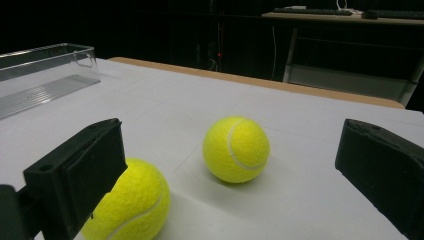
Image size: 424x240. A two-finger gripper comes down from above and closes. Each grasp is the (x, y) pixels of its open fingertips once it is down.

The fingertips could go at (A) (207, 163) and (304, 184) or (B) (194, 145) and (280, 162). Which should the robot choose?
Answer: B

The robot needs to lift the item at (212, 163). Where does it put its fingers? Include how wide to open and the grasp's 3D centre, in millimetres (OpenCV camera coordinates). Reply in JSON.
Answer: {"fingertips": [[195, 144], [279, 159]], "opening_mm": 83, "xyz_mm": [24, 31, 212]}

